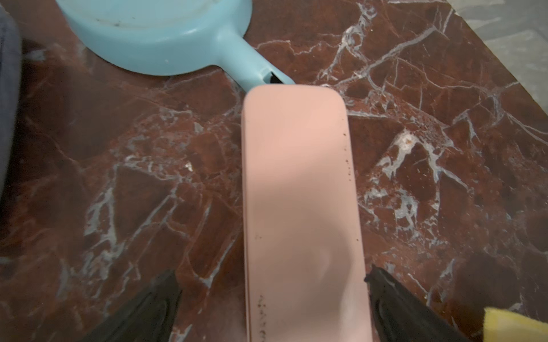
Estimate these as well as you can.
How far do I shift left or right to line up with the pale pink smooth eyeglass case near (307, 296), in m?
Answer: 0.018 metres to the right.
